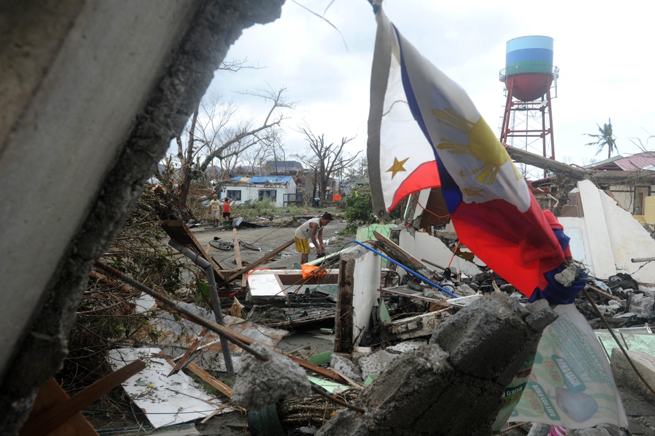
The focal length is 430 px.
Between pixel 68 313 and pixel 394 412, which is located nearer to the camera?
pixel 68 313

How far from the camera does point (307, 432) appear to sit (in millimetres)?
3359

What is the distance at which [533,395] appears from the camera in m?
3.04

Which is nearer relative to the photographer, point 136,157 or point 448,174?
point 136,157

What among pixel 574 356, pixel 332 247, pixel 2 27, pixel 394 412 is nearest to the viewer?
pixel 2 27

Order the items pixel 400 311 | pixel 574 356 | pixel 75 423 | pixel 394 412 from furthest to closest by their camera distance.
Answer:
pixel 400 311 → pixel 574 356 → pixel 394 412 → pixel 75 423

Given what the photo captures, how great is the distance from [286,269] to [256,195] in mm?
31233

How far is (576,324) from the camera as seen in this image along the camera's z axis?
9.46ft

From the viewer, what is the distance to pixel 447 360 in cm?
240

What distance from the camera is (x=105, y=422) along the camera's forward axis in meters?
3.61

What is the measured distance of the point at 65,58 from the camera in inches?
39.6

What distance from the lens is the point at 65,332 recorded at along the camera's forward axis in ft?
4.06

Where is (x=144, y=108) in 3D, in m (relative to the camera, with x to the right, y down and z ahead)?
(-0.55, -0.33, 1.29)

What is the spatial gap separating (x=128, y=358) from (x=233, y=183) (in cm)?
3374

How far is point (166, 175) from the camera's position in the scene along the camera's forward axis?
15.6 ft

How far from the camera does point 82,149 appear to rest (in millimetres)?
1108

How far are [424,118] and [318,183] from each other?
38.8 meters

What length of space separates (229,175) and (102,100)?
39.1 metres

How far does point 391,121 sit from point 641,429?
3817mm

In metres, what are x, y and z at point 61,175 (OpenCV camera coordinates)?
(-0.66, -0.11, 1.08)

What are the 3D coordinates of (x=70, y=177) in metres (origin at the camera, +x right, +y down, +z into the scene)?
(-0.66, -0.10, 1.11)

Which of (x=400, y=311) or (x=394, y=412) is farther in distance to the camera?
(x=400, y=311)

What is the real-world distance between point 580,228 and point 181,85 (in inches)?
472
